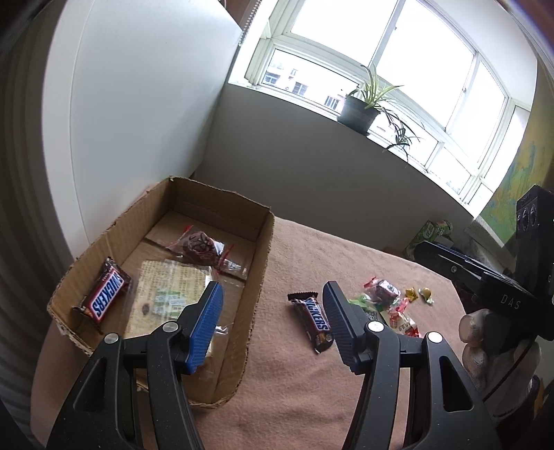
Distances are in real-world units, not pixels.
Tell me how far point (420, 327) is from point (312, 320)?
25.7 centimetres

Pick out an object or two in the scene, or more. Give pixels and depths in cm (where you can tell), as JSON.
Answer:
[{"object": "red-wrapped sweet", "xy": [200, 244], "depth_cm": 24.1}, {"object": "cardboard box", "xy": [257, 267]}, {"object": "green carton", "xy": [430, 231], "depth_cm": 88.3}]

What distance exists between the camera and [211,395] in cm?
14.4

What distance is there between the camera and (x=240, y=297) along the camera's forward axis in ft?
0.805

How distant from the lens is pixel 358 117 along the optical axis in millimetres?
659

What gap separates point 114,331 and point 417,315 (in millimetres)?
486

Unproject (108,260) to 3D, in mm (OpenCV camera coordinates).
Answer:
(-176, 33, 176)

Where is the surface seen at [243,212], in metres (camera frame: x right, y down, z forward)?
(-0.043, -0.025, 0.308)

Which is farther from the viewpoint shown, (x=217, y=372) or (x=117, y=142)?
(x=117, y=142)

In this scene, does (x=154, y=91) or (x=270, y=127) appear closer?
(x=154, y=91)

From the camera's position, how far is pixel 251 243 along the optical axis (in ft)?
1.064

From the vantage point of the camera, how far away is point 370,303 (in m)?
0.312

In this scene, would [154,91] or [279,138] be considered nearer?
[154,91]

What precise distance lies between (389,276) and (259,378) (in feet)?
1.121

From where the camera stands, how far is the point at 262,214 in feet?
1.001

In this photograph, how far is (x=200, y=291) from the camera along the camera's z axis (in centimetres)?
19.2

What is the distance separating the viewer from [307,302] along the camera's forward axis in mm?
255

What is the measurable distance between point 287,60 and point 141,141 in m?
1.321
